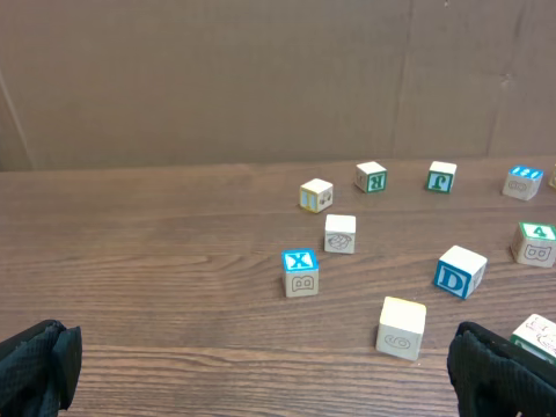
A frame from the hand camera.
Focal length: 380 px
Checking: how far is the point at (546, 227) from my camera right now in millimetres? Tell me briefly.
Estimated at 376mm.

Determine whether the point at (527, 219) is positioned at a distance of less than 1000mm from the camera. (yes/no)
yes

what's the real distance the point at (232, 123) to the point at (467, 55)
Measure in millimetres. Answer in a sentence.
I get 349mm.

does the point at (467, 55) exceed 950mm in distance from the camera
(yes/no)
no

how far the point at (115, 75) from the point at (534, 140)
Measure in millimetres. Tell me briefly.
Roughly 653mm in a straight line.

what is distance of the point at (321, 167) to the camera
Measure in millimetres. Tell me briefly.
Estimated at 595mm.

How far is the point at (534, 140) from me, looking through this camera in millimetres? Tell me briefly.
Roughly 600mm from the viewpoint.

